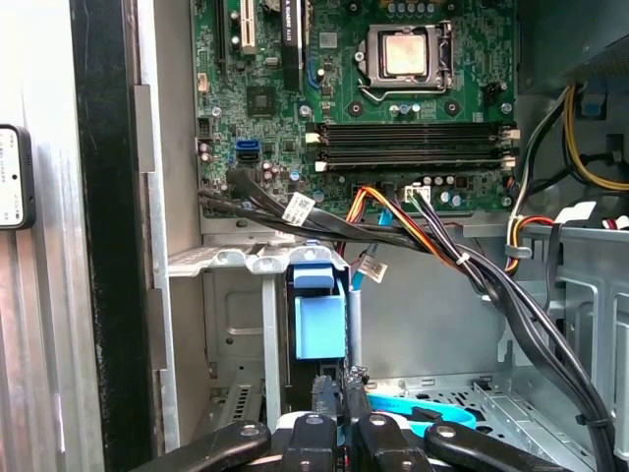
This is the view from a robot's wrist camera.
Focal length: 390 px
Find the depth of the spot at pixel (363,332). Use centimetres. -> approx. 32.9cm
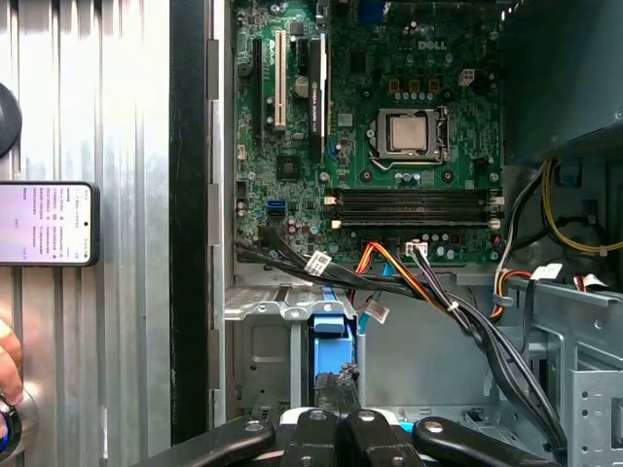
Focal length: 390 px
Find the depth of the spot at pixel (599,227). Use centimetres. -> approx. 36.1cm
